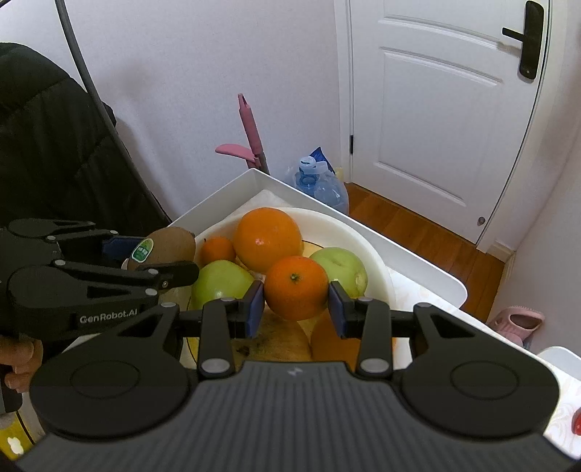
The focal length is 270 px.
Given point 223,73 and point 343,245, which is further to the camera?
point 223,73

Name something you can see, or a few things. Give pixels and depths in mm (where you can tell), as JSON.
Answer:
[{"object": "bowl", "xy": [353, 240], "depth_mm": 240}, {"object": "small orange mandarin", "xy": [296, 287], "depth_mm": 129}, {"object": "kiwi", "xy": [167, 245], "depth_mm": 188}, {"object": "pink slipper", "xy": [515, 321], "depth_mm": 439}, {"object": "blue water jug", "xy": [321, 182]}, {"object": "white tray", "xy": [402, 258], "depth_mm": 227}]

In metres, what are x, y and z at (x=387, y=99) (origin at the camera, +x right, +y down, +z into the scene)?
(0.393, -0.518, 1.010)

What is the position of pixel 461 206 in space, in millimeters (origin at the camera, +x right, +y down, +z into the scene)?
(757, -72, 1054)

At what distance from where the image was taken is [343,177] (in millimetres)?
1468

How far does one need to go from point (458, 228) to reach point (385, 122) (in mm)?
611

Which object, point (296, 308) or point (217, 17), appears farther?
point (217, 17)

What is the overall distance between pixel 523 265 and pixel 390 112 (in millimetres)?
840

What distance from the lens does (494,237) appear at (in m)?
0.996

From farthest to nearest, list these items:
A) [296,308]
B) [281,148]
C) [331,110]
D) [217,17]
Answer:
1. [331,110]
2. [281,148]
3. [217,17]
4. [296,308]

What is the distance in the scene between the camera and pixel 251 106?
835 millimetres

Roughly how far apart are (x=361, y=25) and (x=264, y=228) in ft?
3.427

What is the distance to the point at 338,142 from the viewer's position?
1327mm

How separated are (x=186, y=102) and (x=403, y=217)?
1.097 meters

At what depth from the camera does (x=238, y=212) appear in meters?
0.314

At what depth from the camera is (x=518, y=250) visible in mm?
886

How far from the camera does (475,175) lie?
36.24 inches

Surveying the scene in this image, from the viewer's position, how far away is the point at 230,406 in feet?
0.141
